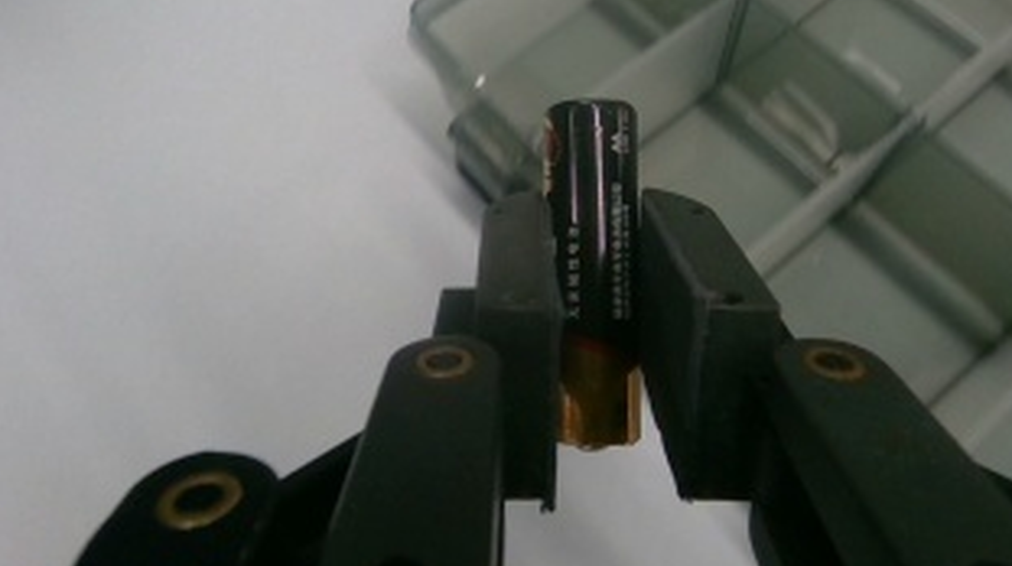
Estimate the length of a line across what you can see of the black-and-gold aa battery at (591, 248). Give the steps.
Real span ≈ 4.8 cm
Edges: (589, 102), (594, 446)
Span in the image = √((594 − 589)² + (446 − 102)²) = 344 px
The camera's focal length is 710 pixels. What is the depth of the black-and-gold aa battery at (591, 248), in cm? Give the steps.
Depth = focal length × real span / span in the image = 710 × 4.8 / 344 = 9.9 cm
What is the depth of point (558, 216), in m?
0.101
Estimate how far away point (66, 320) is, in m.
0.193
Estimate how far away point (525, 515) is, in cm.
16.3
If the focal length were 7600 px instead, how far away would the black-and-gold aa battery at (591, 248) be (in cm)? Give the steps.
Depth = focal length × real span / span in the image = 7600 × 4.8 / 344 = 106.0 cm
